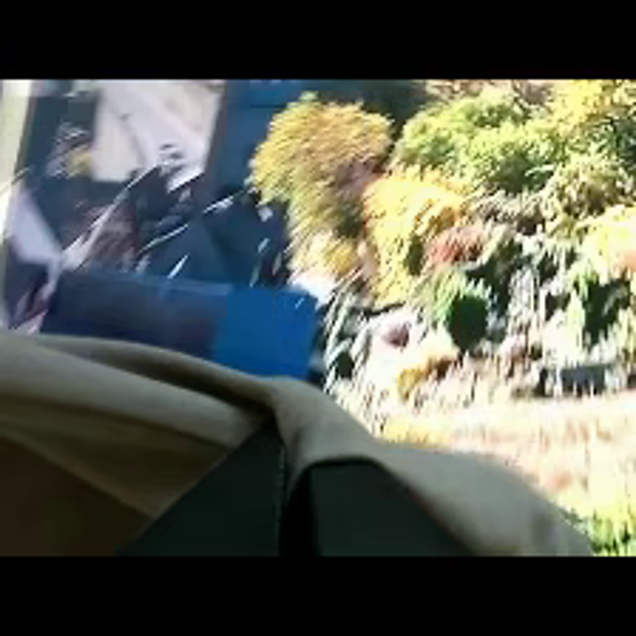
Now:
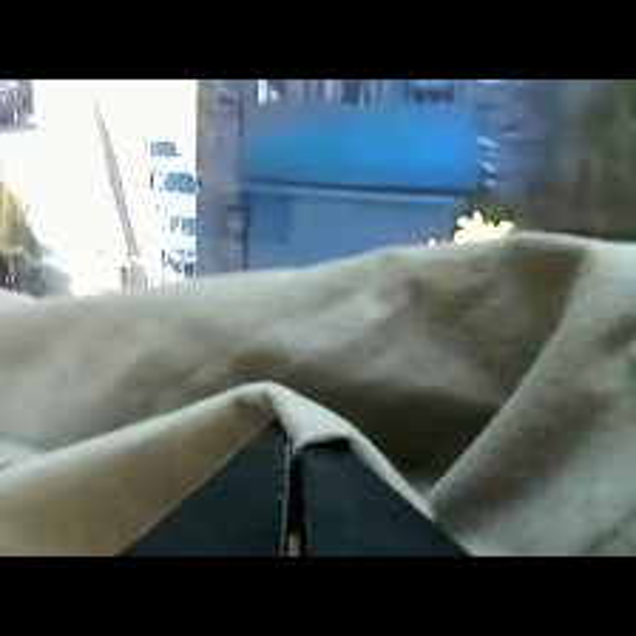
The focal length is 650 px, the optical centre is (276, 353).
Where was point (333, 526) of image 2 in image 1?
on the gripper
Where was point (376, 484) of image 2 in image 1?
on the gripper
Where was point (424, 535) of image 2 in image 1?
on the gripper
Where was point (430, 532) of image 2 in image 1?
on the gripper
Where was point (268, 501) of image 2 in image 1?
on the gripper
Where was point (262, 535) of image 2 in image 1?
on the gripper
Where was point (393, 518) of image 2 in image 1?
on the gripper
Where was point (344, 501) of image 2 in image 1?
on the gripper
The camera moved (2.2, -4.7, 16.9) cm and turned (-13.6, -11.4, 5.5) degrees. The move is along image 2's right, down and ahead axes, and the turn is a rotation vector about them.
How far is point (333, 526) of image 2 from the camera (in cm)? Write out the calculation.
Same point in image 1: it moves with the camera, so can't triangulate
Estimated depth ≈ 11.3 cm
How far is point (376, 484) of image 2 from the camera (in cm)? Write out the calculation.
Same point in image 1: it moves with the camera, so can't triangulate
Estimated depth ≈ 12.5 cm
